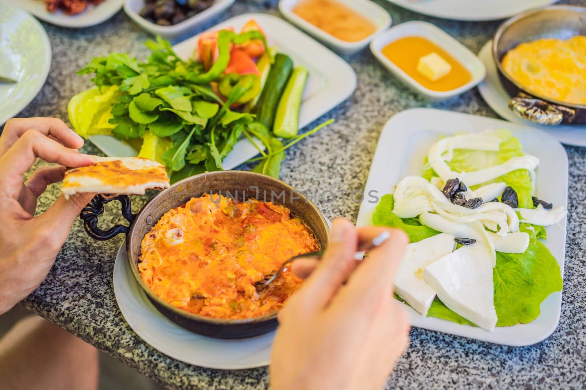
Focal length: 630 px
The point at x=107, y=258 to the copper pan with menemen seen at x=217, y=248, how far, in metres? No need to be exact. 0.11 meters
The white vegetable platter seen at x=300, y=50 to the point at x=44, y=145, how far, in metres? No need to be exact. 0.35 meters
The point at x=540, y=212 to the white ceramic bowl seen at x=439, y=42, how far, in metres? No need to be exact. 0.27 meters
